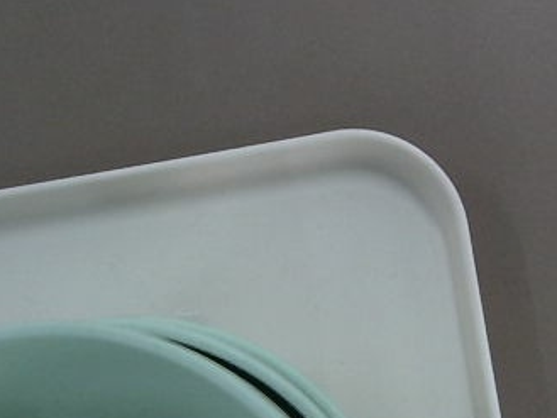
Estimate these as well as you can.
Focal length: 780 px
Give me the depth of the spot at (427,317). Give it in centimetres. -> approx. 23.6 centimetres
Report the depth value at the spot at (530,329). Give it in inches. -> approx. 9.2 inches
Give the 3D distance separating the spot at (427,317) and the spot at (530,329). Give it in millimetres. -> approx. 32 millimetres
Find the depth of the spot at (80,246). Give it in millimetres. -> approx. 258 millimetres
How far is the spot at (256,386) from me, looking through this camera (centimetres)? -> approx. 22.9 centimetres
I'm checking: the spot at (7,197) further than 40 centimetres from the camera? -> no
